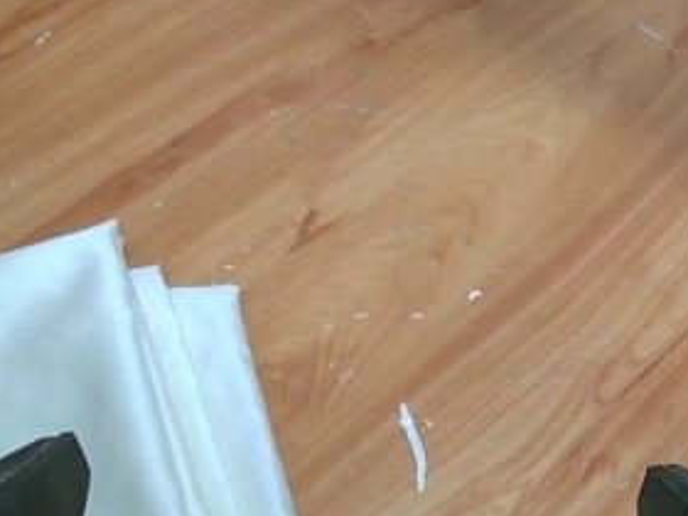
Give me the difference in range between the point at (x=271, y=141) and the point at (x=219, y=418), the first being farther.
90mm.

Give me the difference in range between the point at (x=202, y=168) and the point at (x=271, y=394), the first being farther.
55mm.

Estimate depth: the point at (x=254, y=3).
457mm.

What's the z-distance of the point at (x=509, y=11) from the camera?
478mm.

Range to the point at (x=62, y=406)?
308mm.

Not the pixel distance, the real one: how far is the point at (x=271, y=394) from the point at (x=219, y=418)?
27mm.

